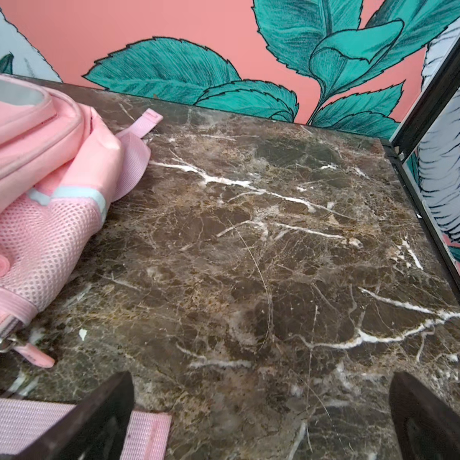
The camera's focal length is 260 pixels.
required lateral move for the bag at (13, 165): left
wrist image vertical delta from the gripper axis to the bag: up by 48 millimetres
